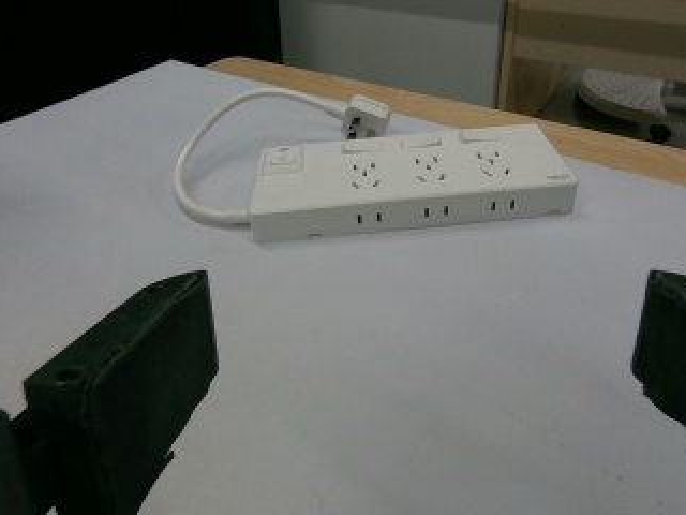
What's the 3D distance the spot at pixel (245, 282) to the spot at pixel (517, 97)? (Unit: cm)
Approx. 148.9 centimetres.

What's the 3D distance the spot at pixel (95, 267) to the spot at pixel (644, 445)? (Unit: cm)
Approx. 32.0 centimetres.

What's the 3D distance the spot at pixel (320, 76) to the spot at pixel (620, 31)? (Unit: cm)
Approx. 101.1 centimetres.

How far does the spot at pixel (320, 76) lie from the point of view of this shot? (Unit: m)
Approx. 0.598 metres.

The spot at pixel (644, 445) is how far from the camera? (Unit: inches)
Approx. 7.1 inches.

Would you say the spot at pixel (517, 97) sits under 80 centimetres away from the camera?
No.

